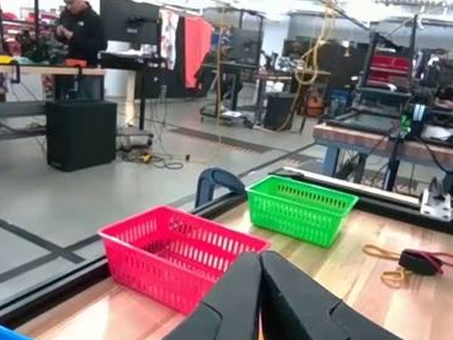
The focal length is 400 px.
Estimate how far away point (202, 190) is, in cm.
74.3
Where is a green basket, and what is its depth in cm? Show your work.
Pixel: (300, 210)
Endpoints: (249, 197), (343, 222)
Size in pixels = √((343 - 249)² + (222 - 197)²) = 97 px
Real size ≈ 14.0 cm
Depth = focal length × real size / size in pixels = 400 × 14.0 / 97 = 57.7 cm
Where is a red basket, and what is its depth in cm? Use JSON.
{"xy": [171, 249], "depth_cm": 48.7}
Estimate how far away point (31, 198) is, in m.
2.814
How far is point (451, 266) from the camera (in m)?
0.563
